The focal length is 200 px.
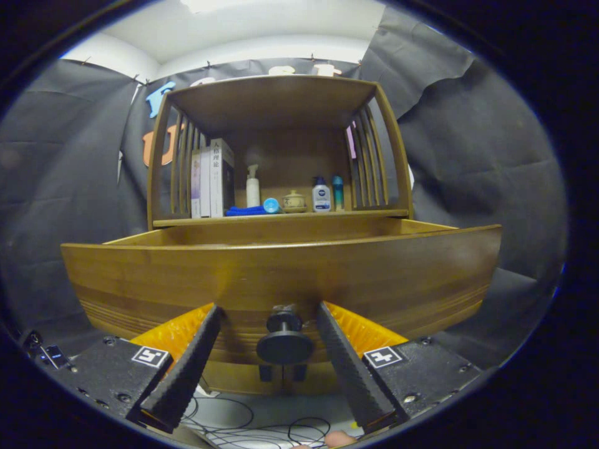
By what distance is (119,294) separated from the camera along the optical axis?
0.401 ft

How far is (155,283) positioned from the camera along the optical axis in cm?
12.7

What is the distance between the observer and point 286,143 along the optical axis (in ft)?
2.220

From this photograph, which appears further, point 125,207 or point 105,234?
point 125,207

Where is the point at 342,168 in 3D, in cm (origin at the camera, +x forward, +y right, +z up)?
(70.2, 16.4, 23.3)

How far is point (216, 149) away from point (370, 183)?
0.464 m

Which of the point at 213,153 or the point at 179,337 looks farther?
the point at 213,153

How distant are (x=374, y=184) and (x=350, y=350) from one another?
1.710 ft

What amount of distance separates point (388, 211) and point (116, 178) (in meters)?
1.277

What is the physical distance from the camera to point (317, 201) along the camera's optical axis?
670 mm

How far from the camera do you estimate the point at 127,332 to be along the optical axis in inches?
4.92

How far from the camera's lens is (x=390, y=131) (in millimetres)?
383

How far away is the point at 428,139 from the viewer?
0.716 m

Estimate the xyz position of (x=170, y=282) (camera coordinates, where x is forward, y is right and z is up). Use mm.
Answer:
(129, -101, -54)

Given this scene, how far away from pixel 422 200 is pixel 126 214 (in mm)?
1606

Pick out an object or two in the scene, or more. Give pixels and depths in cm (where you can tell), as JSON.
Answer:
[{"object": "blue cloth", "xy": [244, 211]}, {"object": "countertop stand books", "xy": [211, 181], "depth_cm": 52.0}, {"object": "lotion bottle", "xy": [321, 196], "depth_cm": 67.0}, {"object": "white spray bottle", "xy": [253, 187], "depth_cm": 64.6}, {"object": "small pot", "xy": [294, 201], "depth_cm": 63.0}]

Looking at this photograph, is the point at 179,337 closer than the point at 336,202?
Yes

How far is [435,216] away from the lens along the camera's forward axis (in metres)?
0.812
